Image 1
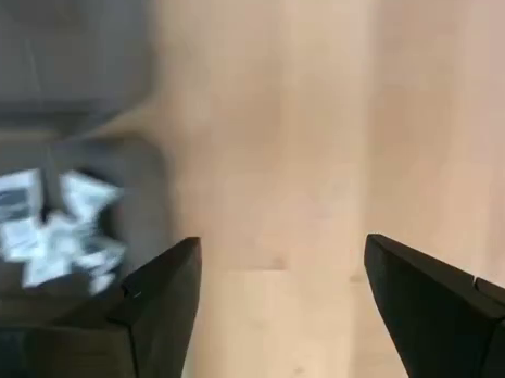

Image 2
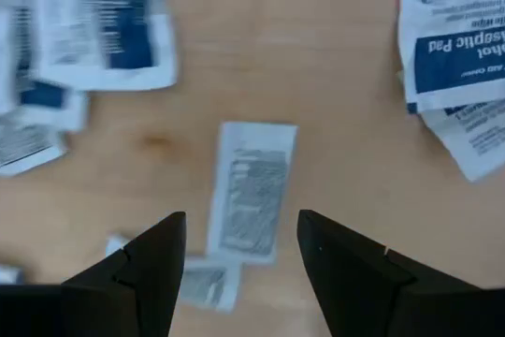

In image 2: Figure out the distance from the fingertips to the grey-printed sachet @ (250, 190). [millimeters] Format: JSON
{"value_mm": 18}

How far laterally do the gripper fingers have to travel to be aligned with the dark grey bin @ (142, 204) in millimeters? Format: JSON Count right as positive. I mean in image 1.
{"right_mm": -78}

